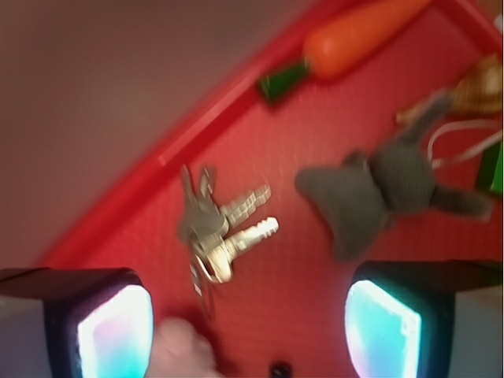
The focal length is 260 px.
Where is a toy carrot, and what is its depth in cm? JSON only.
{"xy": [352, 35], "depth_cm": 13.4}
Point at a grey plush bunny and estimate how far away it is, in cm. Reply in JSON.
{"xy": [357, 196], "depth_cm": 12.1}
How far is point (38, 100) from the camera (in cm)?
19.0
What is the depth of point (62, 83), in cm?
18.6
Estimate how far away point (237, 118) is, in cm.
16.4
